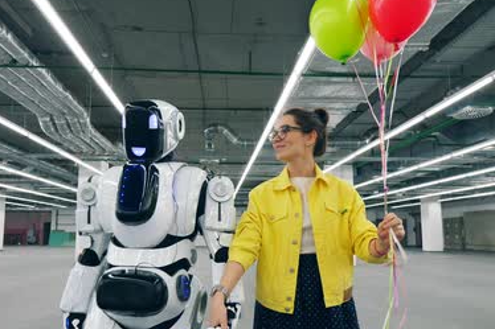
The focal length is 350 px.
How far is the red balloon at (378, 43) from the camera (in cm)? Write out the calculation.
Edges: (366, 28), (403, 48)
Actual span ~ 26.5 cm
Span in the image = sqrt((403 - 366)**2 + (48 - 28)**2) = 42 px
Distance = focal length * actual span / span in the image = 350 * 26.5 / 42 = 220.8 cm
